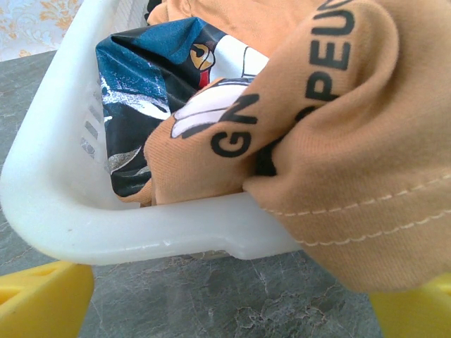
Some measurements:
Distance from the claw tips to the cloth at x=348, y=100 is estimated at 7 cm.
